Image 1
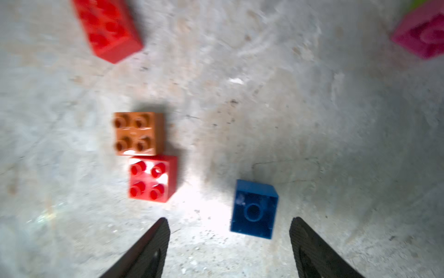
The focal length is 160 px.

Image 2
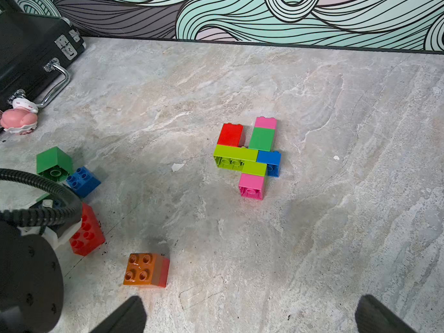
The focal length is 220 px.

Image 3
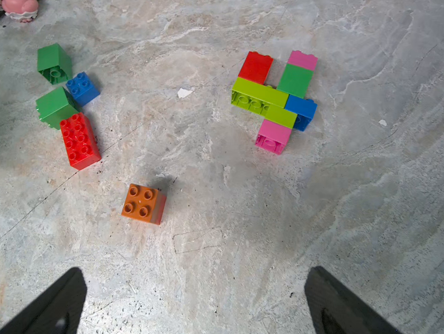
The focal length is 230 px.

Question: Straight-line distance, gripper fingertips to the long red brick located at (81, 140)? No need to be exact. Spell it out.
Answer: twenty-four centimetres

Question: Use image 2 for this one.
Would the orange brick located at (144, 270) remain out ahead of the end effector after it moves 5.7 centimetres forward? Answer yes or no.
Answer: yes

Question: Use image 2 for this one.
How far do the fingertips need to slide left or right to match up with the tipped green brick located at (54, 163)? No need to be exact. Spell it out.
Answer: thirty centimetres left

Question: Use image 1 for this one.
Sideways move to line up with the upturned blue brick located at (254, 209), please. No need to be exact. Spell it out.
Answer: two centimetres right

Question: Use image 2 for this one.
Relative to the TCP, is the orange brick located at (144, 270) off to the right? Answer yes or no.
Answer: no

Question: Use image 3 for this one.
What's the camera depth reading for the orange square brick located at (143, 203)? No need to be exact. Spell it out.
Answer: twenty-three centimetres

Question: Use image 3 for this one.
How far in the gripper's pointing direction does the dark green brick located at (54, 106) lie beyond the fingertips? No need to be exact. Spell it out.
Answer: twenty-two centimetres

